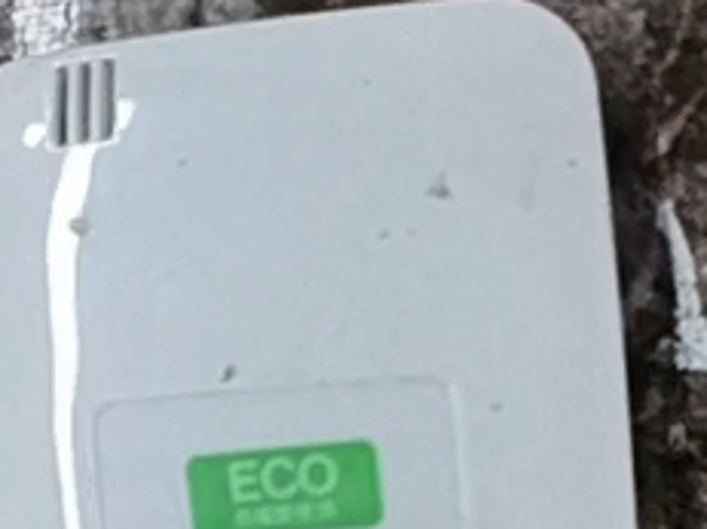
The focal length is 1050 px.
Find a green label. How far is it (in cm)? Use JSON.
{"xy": [298, 487], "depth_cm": 7.9}
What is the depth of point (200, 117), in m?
0.078
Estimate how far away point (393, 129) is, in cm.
7.7
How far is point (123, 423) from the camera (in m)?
0.079
